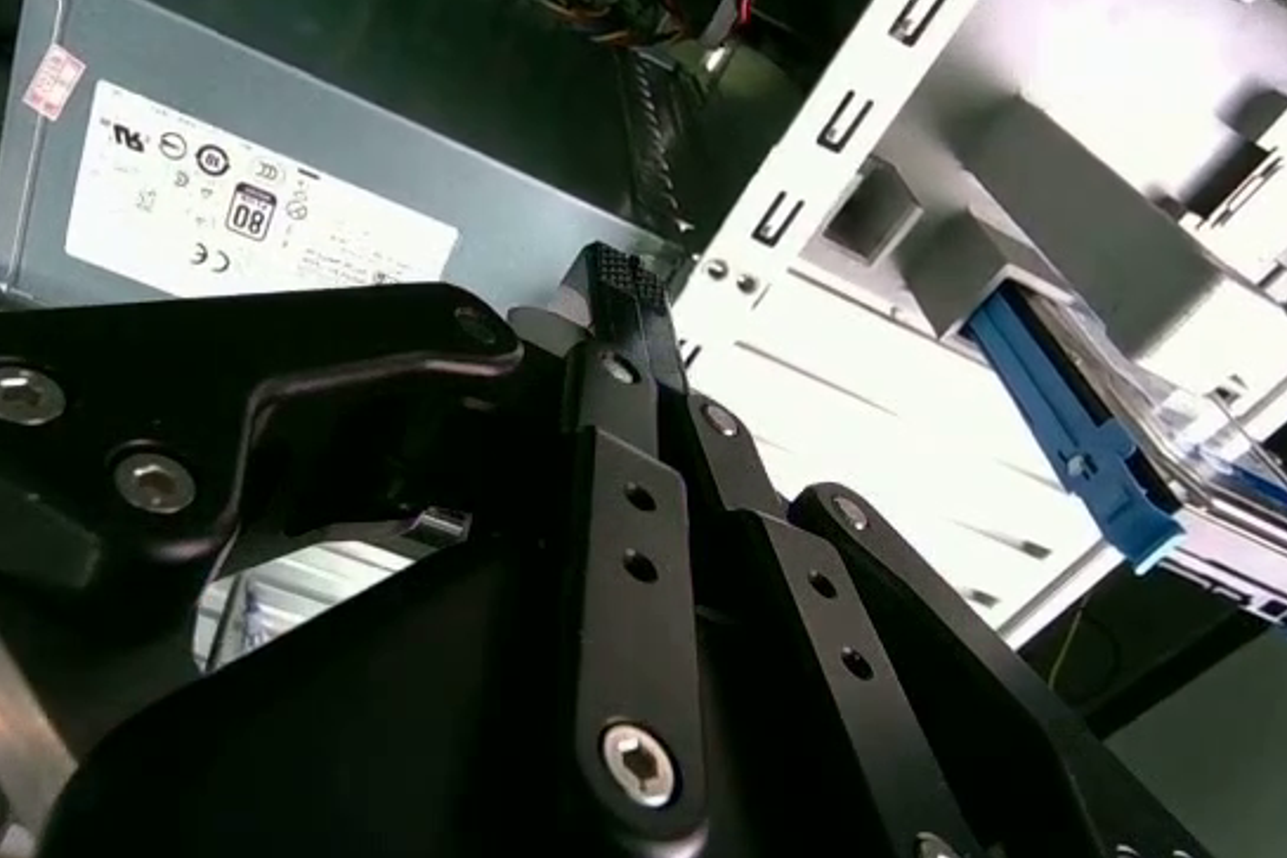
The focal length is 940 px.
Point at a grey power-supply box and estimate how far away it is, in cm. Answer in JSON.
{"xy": [265, 95], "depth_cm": 18.5}
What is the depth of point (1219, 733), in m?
1.694
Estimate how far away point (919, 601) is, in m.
0.106
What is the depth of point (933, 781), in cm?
7.4
